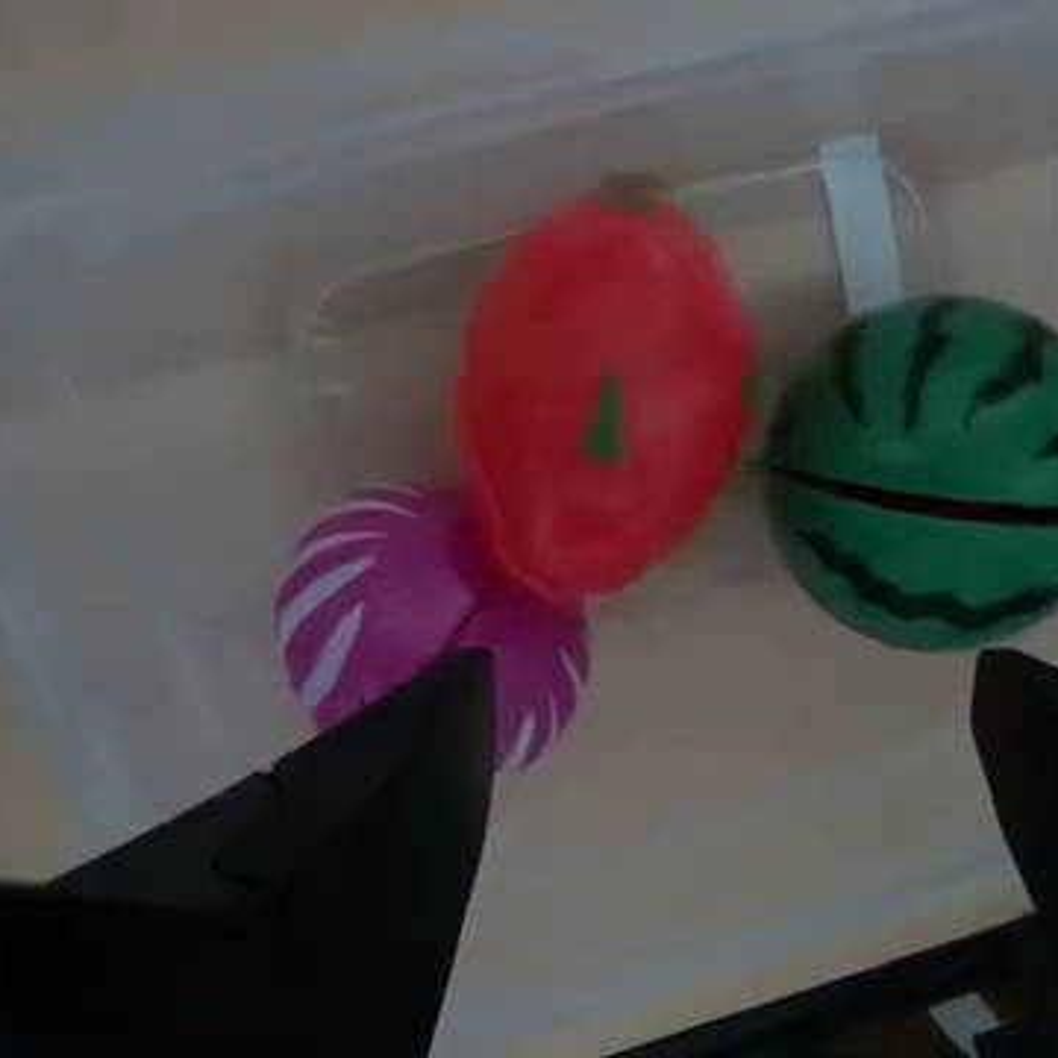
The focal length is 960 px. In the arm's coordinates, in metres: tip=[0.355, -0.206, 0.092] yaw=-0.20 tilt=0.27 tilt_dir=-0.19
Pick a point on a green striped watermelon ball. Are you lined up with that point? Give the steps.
Green striped watermelon ball: at (941, 468)
Where the gripper would land: (639, 562)
Gap right in the picture: about 0.044 m
Gap up in the picture: about 0.015 m
Picture right, in the arm's axes = (cos(yaw), sin(yaw)) = (cos(-0.20), sin(-0.20)) = (0.980, -0.199)
Picture up, in the arm's axes = (-sin(yaw), cos(yaw)) = (0.199, 0.980)
Move = gap right * picture right + gap up * picture up = 0.044 * (0.980, -0.199) + 0.015 * (0.199, 0.980) = (0.046, 0.006) m
New position = tip + move = (0.355, -0.206) + (0.046, 0.006) = (0.401, -0.200) m
Length of the move = sqrt(0.046^2 + 0.006^2) = 0.046 m
Lined up (within 0.02 m)? 0.046 >= 0.02, so no
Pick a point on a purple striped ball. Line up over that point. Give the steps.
Purple striped ball: at (398, 615)
Where the gripper would land: (639, 562)
Gap right in the picture: about -0.038 m
Gap up in the picture: about -0.009 m
Picture right, in the arm's axes = (cos(yaw), sin(yaw)) = (cos(-0.20), sin(-0.20)) = (0.980, -0.199)
Picture up, in the arm's axes = (-sin(yaw), cos(yaw)) = (0.199, 0.980)
Move = gap right * picture right + gap up * picture up = -0.038 * (0.980, -0.199) + (-0.009) * (0.199, 0.980) = (-0.039, -0.001) m
New position = tip + move = (0.355, -0.206) + (-0.039, -0.001) = (0.316, -0.207) m
Length of the move = sqrt((-0.039)^2 + (-0.001)^2) = 0.039 m
Lined up already (within 0.02 m)? 0.039 >= 0.02, so no
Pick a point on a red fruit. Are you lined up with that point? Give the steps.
Red fruit: at (601, 398)
Where the gripper would land: (639, 562)
Gap right in the picture: about -0.006 m
Gap up in the picture: about 0.026 m
Picture right, in the arm's axes = (cos(yaw), sin(yaw)) = (cos(-0.20), sin(-0.20)) = (0.980, -0.199)
Picture up, in the arm's axes = (-sin(yaw), cos(yaw)) = (0.199, 0.980)
Move = gap right * picture right + gap up * picture up = -0.006 * (0.980, -0.199) + 0.026 * (0.199, 0.980) = (-0.001, 0.027) m
New position = tip + move = (0.355, -0.206) + (-0.001, 0.027) = (0.354, -0.179) m
Length of the move = sqrt((-0.001)^2 + 0.027^2) = 0.027 m
Lined up (within 0.02 m)? 0.027 >= 0.02, so no
